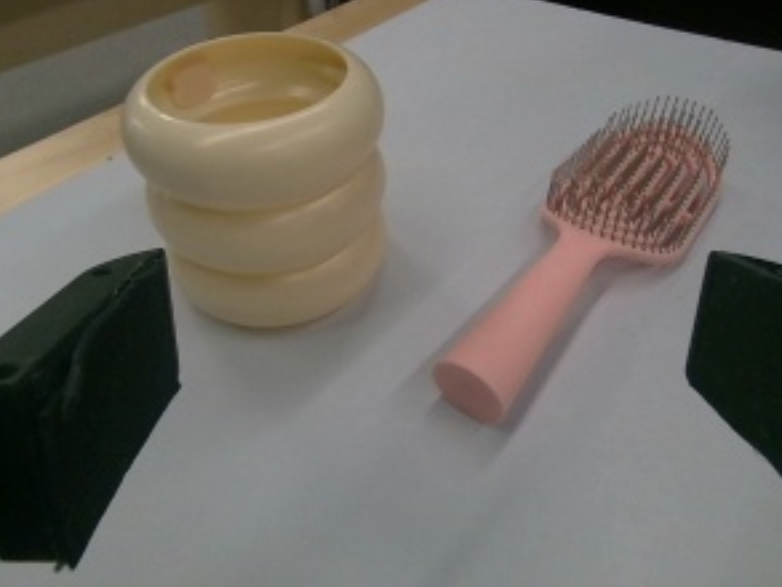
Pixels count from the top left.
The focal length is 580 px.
1. Does the brush handle located at (481, 369) surpass 1.4 centimeters in width? Write 1 for yes and 0 for no.
1
2. Which object has the greater depth, the pink brush located at (631, 193) or the brush handle located at (481, 369)? Answer in a sentence.
The pink brush lies farther out.
